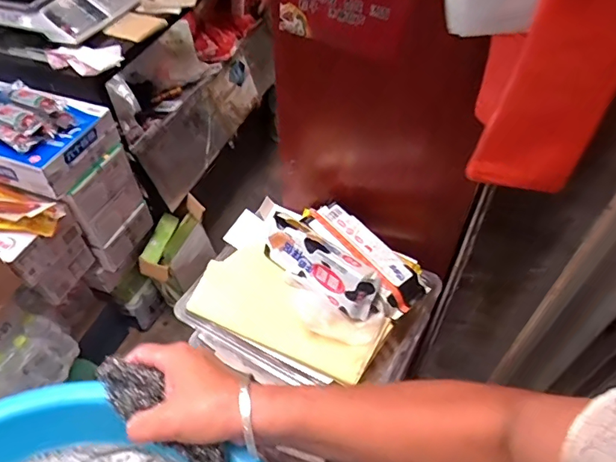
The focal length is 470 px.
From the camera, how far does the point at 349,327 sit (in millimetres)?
766

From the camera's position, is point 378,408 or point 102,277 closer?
point 378,408

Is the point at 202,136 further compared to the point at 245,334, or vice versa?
the point at 202,136

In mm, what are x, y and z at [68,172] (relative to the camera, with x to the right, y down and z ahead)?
(-599, -146, 1152)

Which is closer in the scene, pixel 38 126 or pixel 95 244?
pixel 38 126

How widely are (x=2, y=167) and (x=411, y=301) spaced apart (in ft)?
3.36

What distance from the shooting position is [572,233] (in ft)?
1.78

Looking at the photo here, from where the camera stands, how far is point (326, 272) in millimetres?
779

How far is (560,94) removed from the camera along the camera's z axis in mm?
417

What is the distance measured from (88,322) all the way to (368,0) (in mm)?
1317

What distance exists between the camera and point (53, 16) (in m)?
1.25

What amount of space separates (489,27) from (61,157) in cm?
104.6

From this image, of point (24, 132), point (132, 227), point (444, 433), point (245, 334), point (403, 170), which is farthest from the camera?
point (132, 227)

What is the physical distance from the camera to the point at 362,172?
3.152ft

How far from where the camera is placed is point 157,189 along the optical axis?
1.50 m

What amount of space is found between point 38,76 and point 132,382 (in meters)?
1.22

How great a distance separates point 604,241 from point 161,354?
43.6 centimetres

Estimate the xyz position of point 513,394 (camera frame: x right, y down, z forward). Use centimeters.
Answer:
(14.8, 11.8, 34.5)

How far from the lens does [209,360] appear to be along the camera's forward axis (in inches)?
14.61

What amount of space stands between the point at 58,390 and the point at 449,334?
577mm

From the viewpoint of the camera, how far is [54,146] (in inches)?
43.73

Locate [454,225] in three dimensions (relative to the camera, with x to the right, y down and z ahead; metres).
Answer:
(0.306, -0.012, 0.993)

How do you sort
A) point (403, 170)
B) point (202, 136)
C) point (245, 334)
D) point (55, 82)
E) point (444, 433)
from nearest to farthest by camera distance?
point (444, 433)
point (245, 334)
point (403, 170)
point (55, 82)
point (202, 136)
